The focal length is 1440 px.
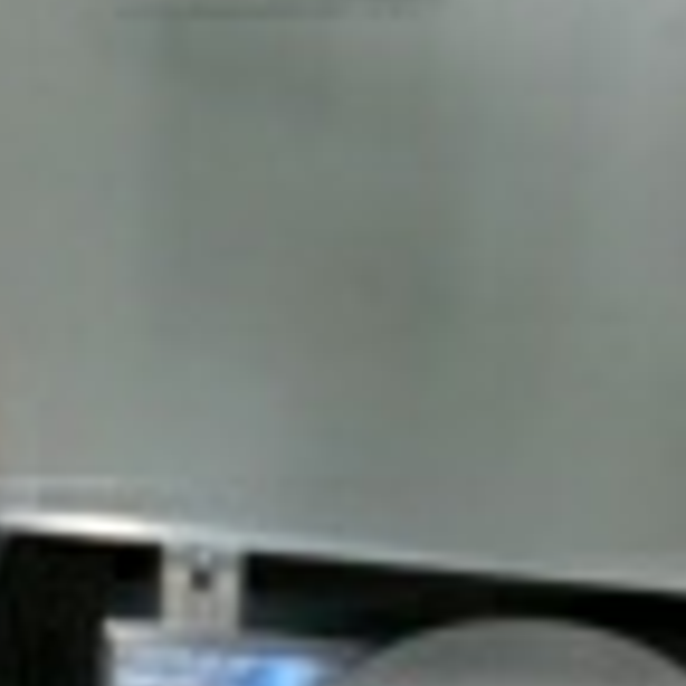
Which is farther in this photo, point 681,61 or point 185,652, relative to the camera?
point 185,652

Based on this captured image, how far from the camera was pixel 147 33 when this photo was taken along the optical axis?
0.795ft

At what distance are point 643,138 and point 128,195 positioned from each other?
0.291ft

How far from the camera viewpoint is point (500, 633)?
39.8 cm

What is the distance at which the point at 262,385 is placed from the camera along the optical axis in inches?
10.50

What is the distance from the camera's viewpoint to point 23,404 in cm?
27.3

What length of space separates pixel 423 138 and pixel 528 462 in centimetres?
6.5

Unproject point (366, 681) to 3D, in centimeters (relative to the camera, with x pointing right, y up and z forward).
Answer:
(0.7, -9.4, 39.7)

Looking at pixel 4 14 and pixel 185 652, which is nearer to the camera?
pixel 4 14

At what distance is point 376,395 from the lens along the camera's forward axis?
266mm

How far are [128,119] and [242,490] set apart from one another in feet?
0.24

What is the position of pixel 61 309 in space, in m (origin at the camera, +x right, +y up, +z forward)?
(-0.050, 0.006, 0.264)

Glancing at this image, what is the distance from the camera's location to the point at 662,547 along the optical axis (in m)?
0.27

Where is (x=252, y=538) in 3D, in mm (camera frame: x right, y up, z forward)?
(-18, -38, 281)

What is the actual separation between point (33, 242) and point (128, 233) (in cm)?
1.7

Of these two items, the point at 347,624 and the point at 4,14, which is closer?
the point at 4,14

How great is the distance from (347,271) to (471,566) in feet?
0.21

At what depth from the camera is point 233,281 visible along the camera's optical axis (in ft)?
0.85

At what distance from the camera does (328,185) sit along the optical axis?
9.85 inches

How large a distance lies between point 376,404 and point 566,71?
70mm

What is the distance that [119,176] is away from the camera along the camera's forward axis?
0.25 meters
